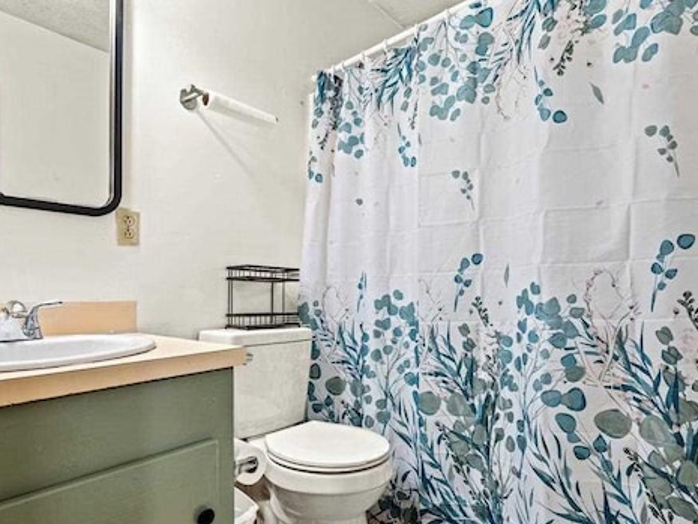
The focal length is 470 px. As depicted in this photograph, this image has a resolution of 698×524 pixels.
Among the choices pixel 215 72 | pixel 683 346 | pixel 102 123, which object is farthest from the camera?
pixel 215 72

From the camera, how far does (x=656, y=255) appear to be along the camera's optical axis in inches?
44.8

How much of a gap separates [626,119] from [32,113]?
1.56 metres

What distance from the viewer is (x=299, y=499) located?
131 centimetres

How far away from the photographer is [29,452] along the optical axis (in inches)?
28.3

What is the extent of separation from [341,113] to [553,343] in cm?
120

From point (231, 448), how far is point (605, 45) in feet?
4.49

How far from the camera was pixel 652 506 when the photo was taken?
44.6 inches

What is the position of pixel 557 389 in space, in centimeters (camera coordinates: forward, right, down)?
(126, 58, 35)

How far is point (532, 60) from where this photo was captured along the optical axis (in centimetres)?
136

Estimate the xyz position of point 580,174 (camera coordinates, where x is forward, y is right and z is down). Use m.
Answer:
(1.26, 0.63, -0.24)

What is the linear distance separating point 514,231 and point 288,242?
0.94m

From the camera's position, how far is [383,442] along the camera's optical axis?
144 cm

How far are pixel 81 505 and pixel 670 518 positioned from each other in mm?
1307

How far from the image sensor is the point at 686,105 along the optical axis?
112 centimetres

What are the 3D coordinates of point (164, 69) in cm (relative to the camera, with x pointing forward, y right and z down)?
(159, -59, -62)

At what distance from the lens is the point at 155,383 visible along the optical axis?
0.87 m

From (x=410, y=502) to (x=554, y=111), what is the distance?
1354 mm

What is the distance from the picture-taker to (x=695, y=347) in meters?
1.08

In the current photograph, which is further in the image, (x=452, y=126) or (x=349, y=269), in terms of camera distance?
(x=349, y=269)

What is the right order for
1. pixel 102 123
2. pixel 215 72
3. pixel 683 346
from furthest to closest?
pixel 215 72 → pixel 102 123 → pixel 683 346

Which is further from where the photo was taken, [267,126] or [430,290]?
[267,126]
